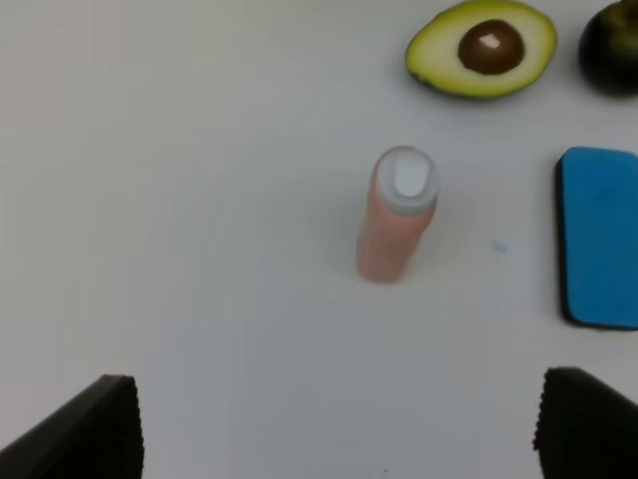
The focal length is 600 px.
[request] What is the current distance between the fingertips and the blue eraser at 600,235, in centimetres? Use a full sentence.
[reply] Measured from the fingertips, the blue eraser at 600,235 is 30.1 centimetres away.
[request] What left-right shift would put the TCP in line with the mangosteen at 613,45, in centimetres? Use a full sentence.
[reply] The left/right displacement of the mangosteen at 613,45 relative to the tool tip is 18.0 centimetres right.
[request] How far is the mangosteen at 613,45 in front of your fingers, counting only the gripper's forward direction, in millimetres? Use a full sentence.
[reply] The fingertips would draw level with the mangosteen at 613,45 after a forward move of 297 millimetres.
